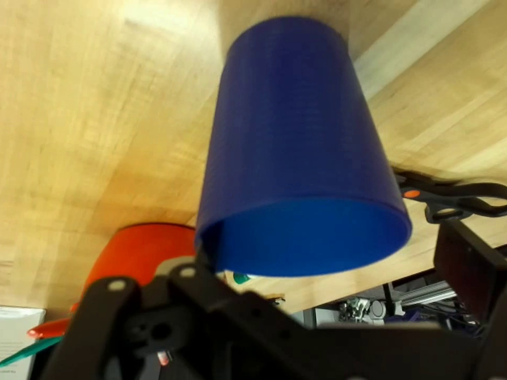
Prompt: Told to pick the object farther left in the photo, which should the robot choose: the ribbed blue cup or the scissors?
Response: The ribbed blue cup

Prompt: Would a gripper entering from the left border of the photo reach the scissors sooner than one entering from the right border?
Response: No

